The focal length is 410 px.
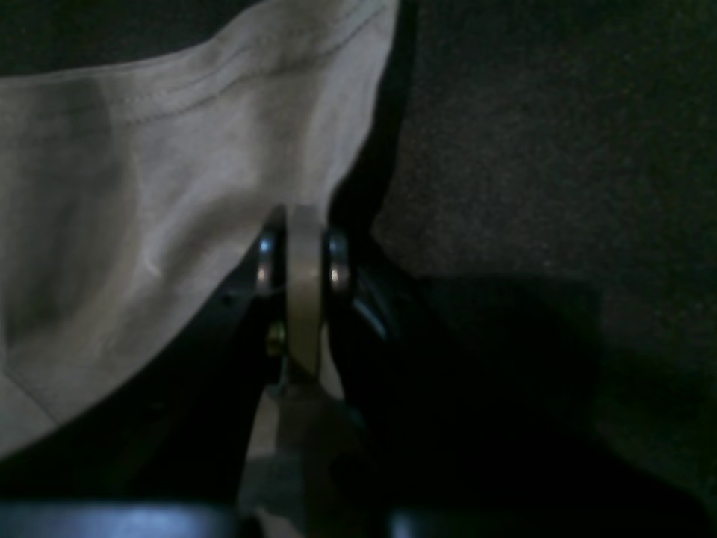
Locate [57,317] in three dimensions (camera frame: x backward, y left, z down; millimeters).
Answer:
(-134, 107, 17)

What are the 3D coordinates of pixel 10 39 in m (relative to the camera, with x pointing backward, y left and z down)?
(-0.140, 0.132, -0.088)

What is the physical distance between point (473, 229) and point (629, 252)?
3.6 centimetres

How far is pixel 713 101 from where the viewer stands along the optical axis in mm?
100

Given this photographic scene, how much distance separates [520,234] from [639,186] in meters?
0.028

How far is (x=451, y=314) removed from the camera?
0.115 metres

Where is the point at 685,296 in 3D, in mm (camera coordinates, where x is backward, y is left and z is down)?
(-104, -76, 6)

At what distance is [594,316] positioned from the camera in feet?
0.357

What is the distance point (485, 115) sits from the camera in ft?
0.360

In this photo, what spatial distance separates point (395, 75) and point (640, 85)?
5.7 cm

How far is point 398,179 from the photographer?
11.4 cm

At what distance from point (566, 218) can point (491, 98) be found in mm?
36

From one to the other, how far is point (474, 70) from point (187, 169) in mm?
85

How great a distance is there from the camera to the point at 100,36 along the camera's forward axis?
0.432ft

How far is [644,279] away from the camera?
0.347 ft

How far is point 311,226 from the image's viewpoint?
99mm

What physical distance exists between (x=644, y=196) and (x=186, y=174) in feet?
0.399

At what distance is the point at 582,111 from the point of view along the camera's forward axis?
0.345 feet
